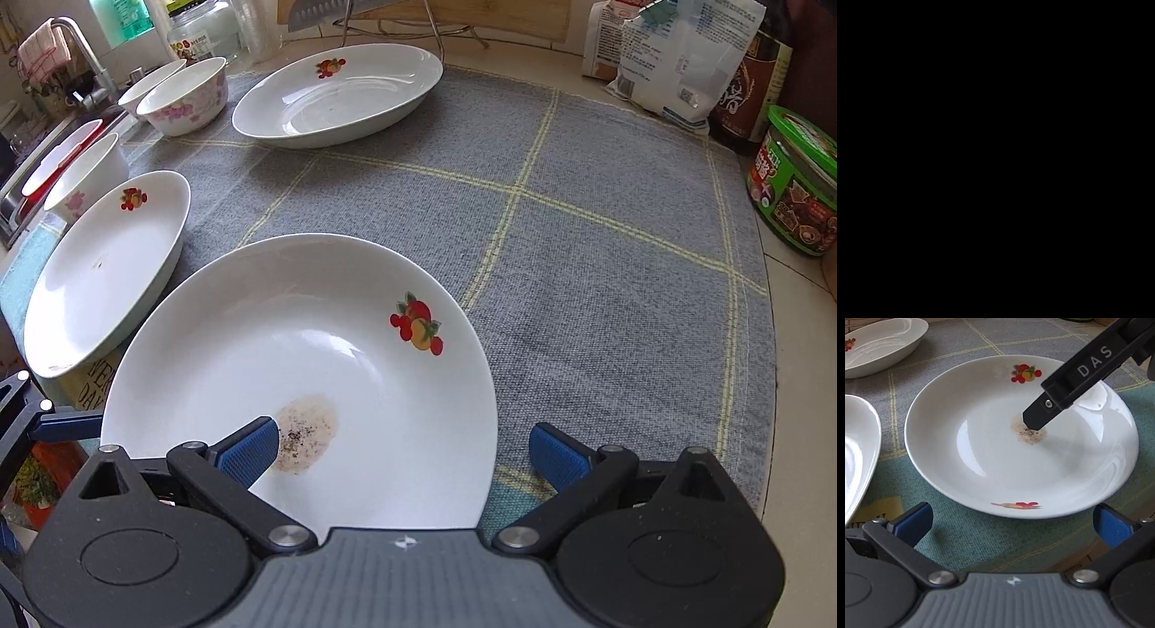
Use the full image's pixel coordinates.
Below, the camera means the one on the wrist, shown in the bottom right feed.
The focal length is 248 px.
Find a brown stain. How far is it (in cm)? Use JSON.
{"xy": [1034, 435], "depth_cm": 20.8}
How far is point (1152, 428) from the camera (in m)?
0.230
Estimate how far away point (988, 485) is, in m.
0.171
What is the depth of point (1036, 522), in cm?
16.1
